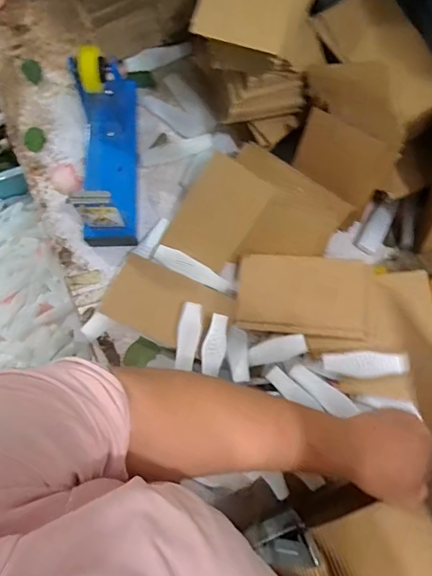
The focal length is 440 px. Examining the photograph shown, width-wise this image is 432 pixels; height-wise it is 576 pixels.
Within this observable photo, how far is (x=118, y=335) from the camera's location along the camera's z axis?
523mm

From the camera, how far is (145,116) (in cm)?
59.4

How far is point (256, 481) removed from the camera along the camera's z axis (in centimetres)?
49.5

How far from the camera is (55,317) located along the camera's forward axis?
100.5 cm

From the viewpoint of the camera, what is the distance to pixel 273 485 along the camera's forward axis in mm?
481

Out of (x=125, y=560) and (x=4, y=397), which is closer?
(x=125, y=560)

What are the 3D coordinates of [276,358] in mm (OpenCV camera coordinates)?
(70, 81, 511)

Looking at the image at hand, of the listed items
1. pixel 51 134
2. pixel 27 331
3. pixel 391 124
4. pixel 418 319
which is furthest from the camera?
pixel 27 331

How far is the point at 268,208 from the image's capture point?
1.666ft

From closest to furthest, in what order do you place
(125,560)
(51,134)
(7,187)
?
(125,560) → (51,134) → (7,187)

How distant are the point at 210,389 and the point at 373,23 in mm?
402

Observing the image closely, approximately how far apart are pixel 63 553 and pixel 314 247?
424 millimetres

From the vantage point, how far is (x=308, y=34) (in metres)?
0.439

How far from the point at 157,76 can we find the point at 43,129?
0.554ft

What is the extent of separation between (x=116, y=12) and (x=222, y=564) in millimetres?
555

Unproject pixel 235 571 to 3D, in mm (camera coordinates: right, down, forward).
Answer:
(10, 143, 223)

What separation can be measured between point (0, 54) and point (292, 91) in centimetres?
42.5

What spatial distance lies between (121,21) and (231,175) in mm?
237

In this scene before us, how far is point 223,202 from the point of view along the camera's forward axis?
505 mm

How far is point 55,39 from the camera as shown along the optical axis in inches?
24.64

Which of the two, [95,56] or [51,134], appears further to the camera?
[51,134]

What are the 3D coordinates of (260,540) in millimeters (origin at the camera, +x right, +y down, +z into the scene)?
(46, 262, 460)

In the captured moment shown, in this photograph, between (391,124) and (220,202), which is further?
(220,202)
